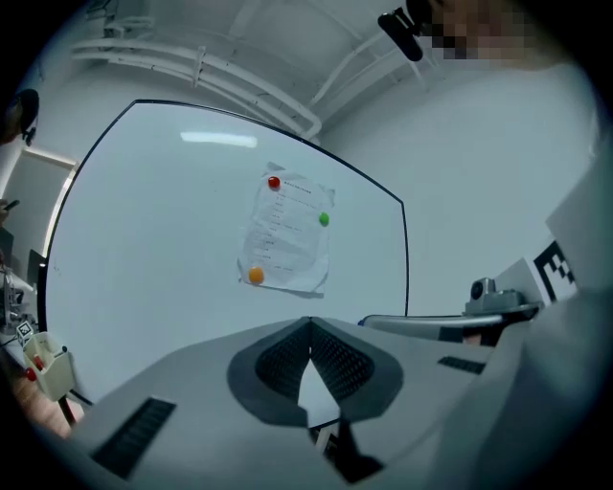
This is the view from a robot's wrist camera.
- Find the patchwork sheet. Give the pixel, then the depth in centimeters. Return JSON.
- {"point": null, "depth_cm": null}
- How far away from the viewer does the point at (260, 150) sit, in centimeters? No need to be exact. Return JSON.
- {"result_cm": 34}
